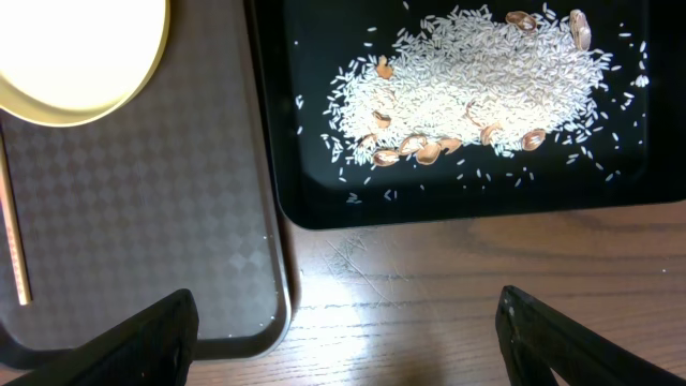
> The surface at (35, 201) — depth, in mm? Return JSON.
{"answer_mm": 304}
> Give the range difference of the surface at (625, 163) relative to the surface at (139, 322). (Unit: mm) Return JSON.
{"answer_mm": 179}
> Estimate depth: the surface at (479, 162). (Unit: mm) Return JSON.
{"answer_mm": 259}
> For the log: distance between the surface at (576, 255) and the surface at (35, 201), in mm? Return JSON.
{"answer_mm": 454}
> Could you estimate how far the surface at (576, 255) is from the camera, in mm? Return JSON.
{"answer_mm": 264}
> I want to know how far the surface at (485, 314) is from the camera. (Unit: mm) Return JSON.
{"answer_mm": 278}
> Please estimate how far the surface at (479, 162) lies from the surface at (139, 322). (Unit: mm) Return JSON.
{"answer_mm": 243}
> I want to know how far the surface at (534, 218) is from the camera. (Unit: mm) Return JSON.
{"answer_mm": 264}
